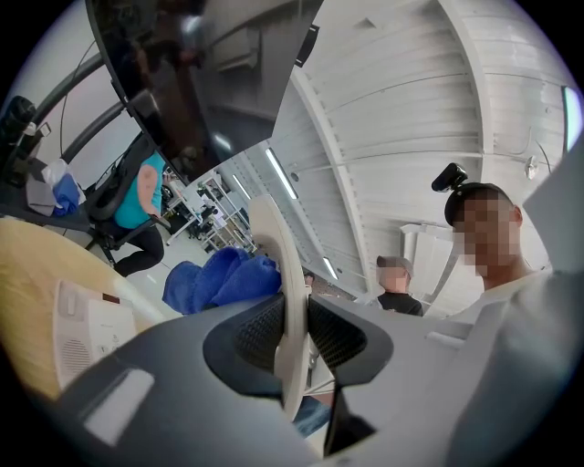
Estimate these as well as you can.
Seen from the camera, the surface at (284, 202) lies at a depth of 4.18 meters.
The distance between the lens and the surface at (198, 320) is 0.06 meters.
How much farther the surface at (338, 243) is than the surface at (353, 208) from the camera: 1.37 meters.
In this image, the depth of the surface at (225, 254) is roughly 0.12 meters.
The camera depth at the surface at (314, 184) is 2.84 meters.
The distance between the camera and the surface at (285, 248) comes out to 0.11 meters.
The direct distance between the surface at (353, 208) and the surface at (285, 248) works out to 2.45 meters.
